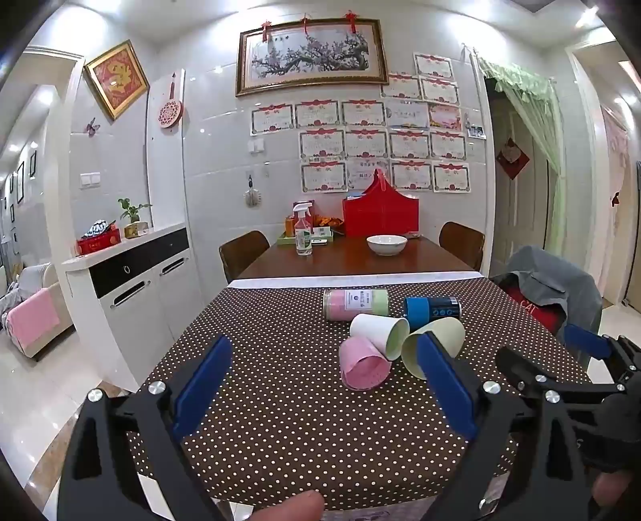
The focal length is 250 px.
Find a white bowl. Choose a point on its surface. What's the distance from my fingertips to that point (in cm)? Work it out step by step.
Where the fingertips would meet: at (321, 332), depth ≈ 13.1 cm
White bowl: at (383, 245), depth ≈ 92.5 cm
Forward = object depth - fingertip depth = 92.5 - 13.1 = 79.4 cm
Right of the fingertips ≈ 23.7 cm
Down from the fingertips ≈ -12.4 cm
Straight-line distance = sqrt(forward^2 + right^2 + down^2) = sqrt(79.4^2 + 23.7^2 + (-12.4)^2) = 83.8 cm
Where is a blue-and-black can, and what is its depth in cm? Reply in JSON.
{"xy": [421, 310], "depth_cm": 42.9}
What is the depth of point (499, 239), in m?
2.120
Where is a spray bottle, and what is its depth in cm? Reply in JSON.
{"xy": [301, 229], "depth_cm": 101.4}
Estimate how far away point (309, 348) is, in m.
0.434
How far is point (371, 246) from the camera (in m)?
0.966
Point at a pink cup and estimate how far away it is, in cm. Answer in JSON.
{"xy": [365, 368], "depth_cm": 32.1}
